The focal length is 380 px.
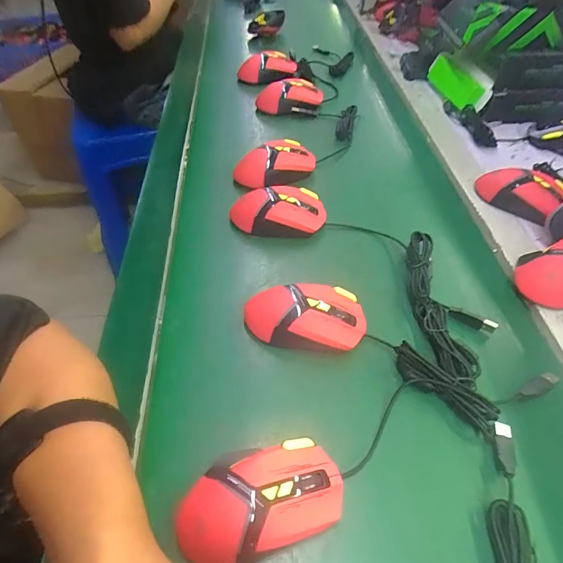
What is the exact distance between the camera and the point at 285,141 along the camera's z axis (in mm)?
594

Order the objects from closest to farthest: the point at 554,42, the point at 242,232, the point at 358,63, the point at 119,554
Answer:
the point at 119,554 → the point at 242,232 → the point at 554,42 → the point at 358,63

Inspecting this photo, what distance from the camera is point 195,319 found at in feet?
1.36

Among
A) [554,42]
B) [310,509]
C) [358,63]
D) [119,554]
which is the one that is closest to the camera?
[119,554]

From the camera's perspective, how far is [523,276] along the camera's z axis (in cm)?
45.6

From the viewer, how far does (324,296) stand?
0.39 metres

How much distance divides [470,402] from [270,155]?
406 mm

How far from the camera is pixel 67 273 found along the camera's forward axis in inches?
71.04

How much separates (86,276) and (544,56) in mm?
1802

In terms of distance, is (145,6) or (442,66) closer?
(442,66)

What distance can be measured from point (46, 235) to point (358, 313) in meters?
1.85

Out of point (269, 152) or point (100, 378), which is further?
point (269, 152)

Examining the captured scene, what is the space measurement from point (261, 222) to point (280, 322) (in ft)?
0.53

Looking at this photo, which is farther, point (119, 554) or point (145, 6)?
point (145, 6)

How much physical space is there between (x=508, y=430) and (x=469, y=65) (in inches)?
28.97

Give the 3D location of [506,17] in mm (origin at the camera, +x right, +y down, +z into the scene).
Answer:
(434, -509, 733)

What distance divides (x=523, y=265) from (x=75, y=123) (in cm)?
130.9

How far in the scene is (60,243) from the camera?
176.2cm

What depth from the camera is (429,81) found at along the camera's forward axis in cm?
87.4

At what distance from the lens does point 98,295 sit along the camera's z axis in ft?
5.90

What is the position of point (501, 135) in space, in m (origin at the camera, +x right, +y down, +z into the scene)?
(0.422, -0.279, 0.729)

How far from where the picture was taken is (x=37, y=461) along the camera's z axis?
228mm

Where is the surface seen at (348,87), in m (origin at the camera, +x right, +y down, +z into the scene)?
(0.167, -0.488, 0.956)
